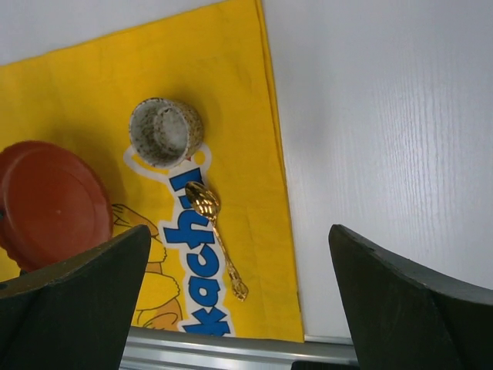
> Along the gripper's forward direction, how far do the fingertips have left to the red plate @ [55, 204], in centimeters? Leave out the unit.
14.6
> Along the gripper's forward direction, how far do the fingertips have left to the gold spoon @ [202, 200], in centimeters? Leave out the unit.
12.4
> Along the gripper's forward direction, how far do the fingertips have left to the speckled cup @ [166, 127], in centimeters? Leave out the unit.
18.8
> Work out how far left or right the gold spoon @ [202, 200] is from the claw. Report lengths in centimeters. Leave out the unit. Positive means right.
-4.4
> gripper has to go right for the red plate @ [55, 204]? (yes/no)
no
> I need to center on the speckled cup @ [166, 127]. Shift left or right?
left
